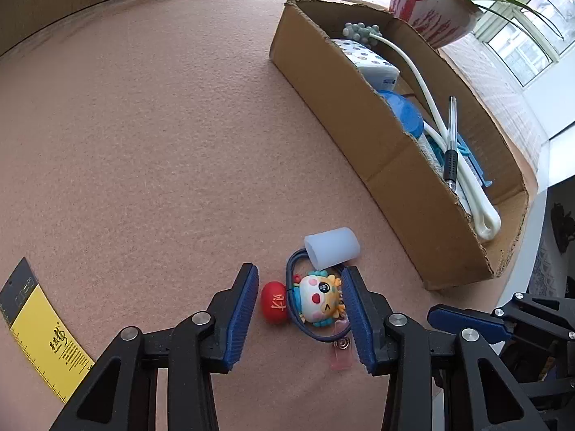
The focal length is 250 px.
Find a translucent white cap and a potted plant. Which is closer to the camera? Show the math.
Translucent white cap: at (332, 247), depth: about 14.5 cm
Potted plant: at (433, 8), depth: about 25.6 cm
Compare the depths: 14.5 < 25.6
Answer: translucent white cap
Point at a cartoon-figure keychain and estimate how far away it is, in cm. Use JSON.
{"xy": [319, 300], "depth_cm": 12.4}
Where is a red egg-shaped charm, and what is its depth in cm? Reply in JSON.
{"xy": [274, 302], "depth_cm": 12.2}
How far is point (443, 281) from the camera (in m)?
0.15
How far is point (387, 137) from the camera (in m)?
0.14
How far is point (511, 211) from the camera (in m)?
0.18
